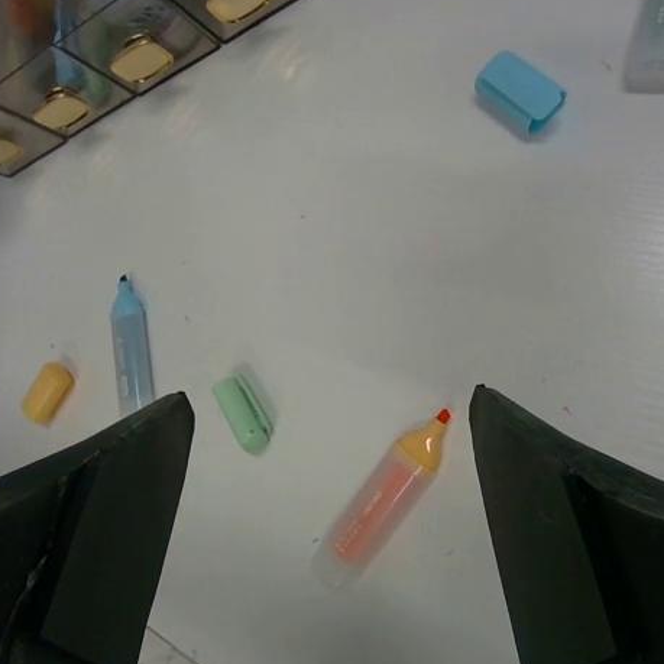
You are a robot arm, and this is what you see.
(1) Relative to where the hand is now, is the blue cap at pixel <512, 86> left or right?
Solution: right
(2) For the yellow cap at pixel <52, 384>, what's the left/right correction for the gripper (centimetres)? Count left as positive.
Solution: 20
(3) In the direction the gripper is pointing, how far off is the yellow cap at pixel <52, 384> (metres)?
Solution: 0.14
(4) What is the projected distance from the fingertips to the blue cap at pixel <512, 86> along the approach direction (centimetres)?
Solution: 17
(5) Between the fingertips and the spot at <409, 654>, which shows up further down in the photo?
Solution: the spot at <409, 654>
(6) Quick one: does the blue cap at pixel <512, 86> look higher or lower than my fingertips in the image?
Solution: higher
